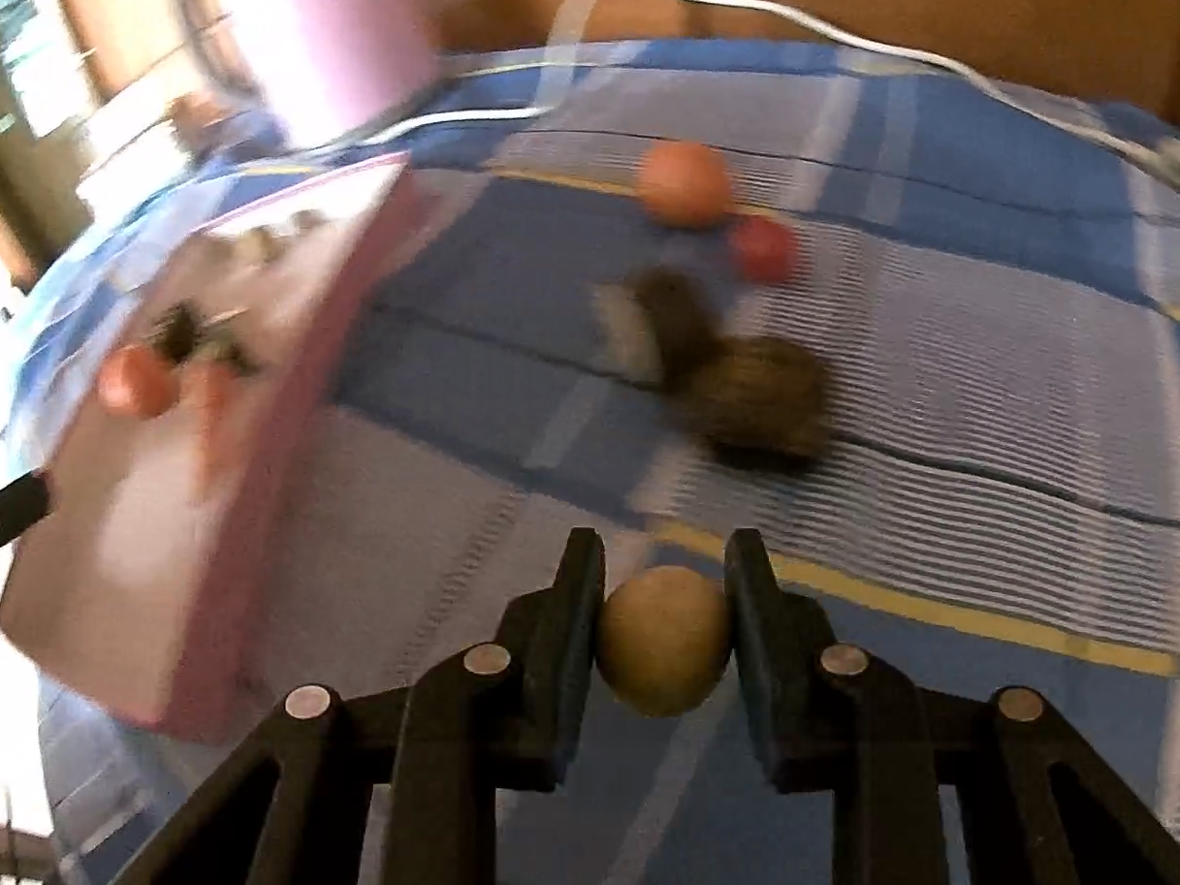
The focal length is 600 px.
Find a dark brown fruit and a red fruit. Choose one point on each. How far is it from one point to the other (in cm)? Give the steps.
Dark brown fruit: pixel (759, 404), depth: about 16.4 cm
Red fruit: pixel (761, 249), depth: about 21.9 cm
Offset in the image plane: about 5.8 cm
Depth offset = 21.9 - 16.4 = 5.5 cm
Distance = sqrt(offset in the image plane^2 + depth offset^2) = sqrt(5.8^2 + 5.5^2) = 8.0 cm
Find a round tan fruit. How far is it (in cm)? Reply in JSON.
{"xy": [664, 642], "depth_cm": 9.3}
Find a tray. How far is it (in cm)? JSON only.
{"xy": [289, 448], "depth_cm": 18.7}
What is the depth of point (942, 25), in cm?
33.8
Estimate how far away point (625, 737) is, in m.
0.131
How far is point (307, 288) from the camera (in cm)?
27.2
